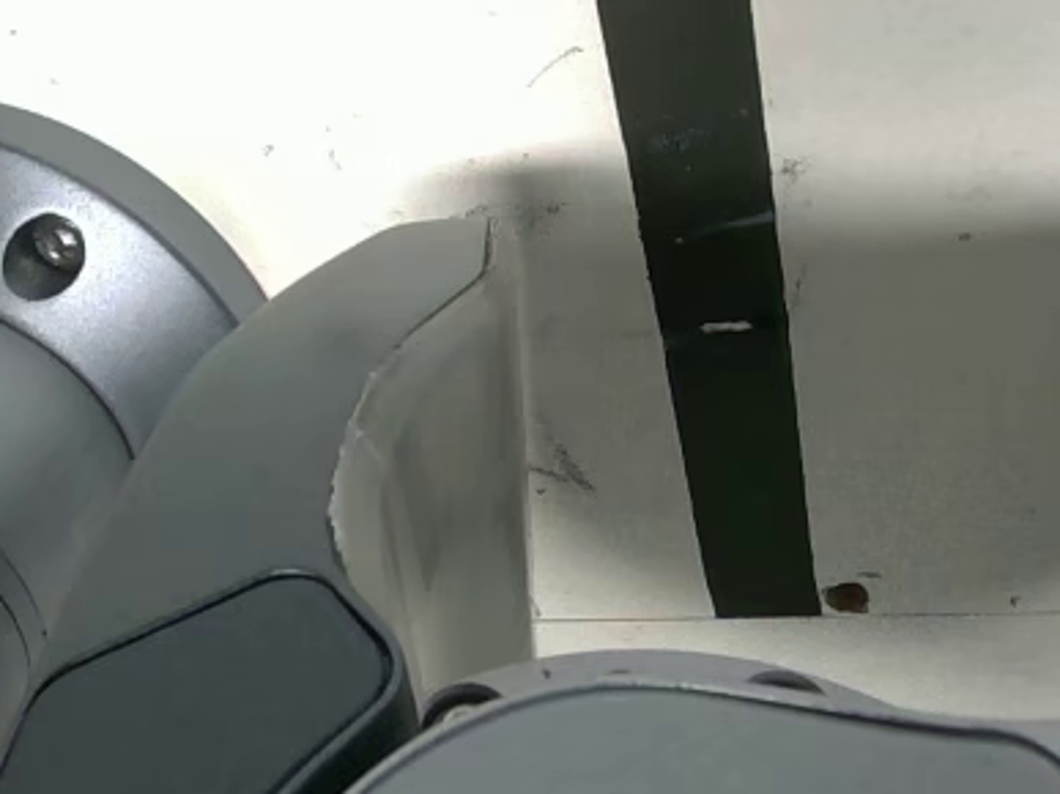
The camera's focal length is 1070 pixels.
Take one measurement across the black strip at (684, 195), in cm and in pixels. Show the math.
Physical span ~ 1.9 cm
Opposite edges: (636, 201), (769, 185)
Span in the image = sqrt((769 - 636)**2 + (201 - 185)**2) = 134 px
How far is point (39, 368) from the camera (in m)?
0.165
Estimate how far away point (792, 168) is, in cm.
15.3
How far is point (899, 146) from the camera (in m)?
0.148
